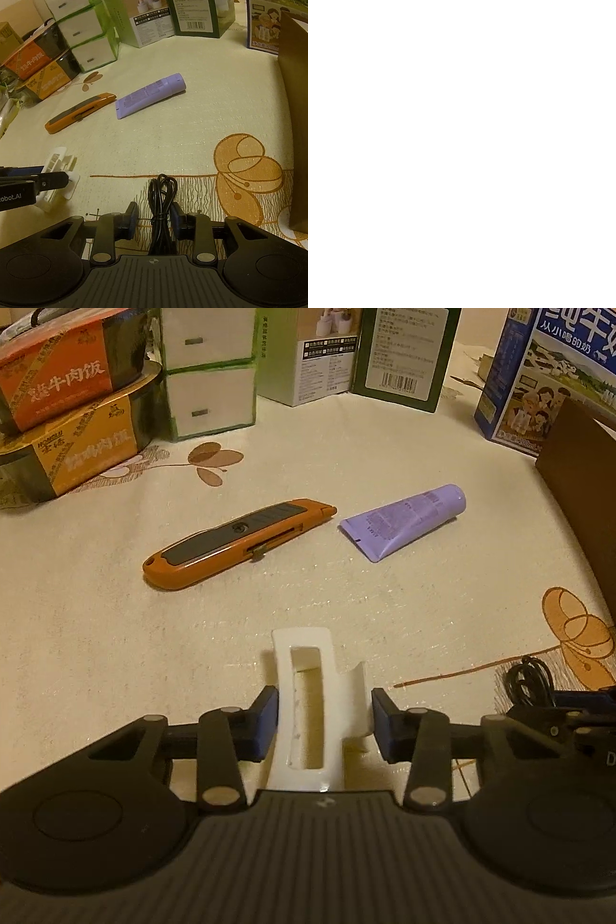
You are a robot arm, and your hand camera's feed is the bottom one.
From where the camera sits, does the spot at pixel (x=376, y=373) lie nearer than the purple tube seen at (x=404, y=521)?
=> nope
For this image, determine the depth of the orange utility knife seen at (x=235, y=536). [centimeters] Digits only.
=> 23.3
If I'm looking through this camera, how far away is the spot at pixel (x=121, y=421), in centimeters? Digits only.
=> 27.3
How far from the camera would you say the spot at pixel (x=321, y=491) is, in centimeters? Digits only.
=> 29.8
